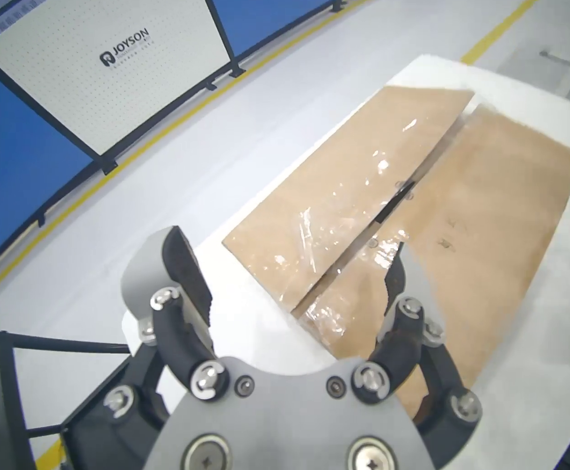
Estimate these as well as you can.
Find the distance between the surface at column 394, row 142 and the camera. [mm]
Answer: Roughly 222 millimeters from the viewpoint.
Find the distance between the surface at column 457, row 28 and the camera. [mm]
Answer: Roughly 1652 millimeters from the viewpoint.
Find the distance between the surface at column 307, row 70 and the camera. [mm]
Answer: Roughly 1810 millimeters from the viewpoint.
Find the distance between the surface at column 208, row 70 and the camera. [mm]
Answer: Roughly 1907 millimeters from the viewpoint.
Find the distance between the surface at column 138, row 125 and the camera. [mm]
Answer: Roughly 1827 millimeters from the viewpoint.
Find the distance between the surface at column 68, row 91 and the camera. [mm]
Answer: Roughly 1410 millimeters from the viewpoint.
